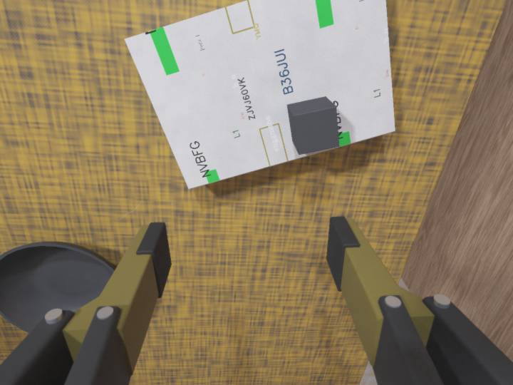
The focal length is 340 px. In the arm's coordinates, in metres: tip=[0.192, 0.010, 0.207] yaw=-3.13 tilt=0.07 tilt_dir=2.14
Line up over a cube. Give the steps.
Cube: pixel (313, 125)
Spot straight below the gripper: (240, 147)
Offset right in the picture ~ 0.049 m
Offset up in the picture ~ 0.025 m
Picture right, in the arm's axes = (cos(yaw), sin(yaw)) = (cos(-3.13), sin(-3.13)) = (-1.000, -0.012)
Picture up, in the arm's axes = (-sin(yaw), cos(yaw)) = (0.012, -1.000)
Move = offset right * picture right + offset up * picture up = 0.049 * (-1.000, -0.012) + 0.025 * (0.012, -1.000) = (-0.049, -0.026) m
New position = tip + move = (0.192, 0.010) + (-0.049, -0.026) = (0.143, -0.016) m
Length of the move = sqrt((-0.049)**2 + (-0.026)**2) = 0.055 m
Lined up before the move (within 0.02 m)? 0.055 >= 0.02, so no
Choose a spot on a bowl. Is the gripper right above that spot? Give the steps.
Bowl: pixel (49, 280)
Spot straight below the gripper: (240, 147)
Offset right in the picture ~ -0.199 m
Offset up in the picture ~ -0.146 m
Picture right, in the arm's axes = (cos(yaw), sin(yaw)) = (cos(-3.13), sin(-3.13)) = (-1.000, -0.012)
Picture up, in the arm's axes = (-sin(yaw), cos(yaw)) = (0.012, -1.000)
Move = offset right * picture right + offset up * picture up = -0.199 * (-1.000, -0.012) + (-0.146) * (0.012, -1.000) = (0.197, 0.148) m
New position = tip + move = (0.192, 0.010) + (0.197, 0.148) = (0.389, 0.158) m
Length of the move = sqrt(0.197**2 + 0.148**2) = 0.246 m
Lined up (within 0.02 m)? 0.246 >= 0.02, so no
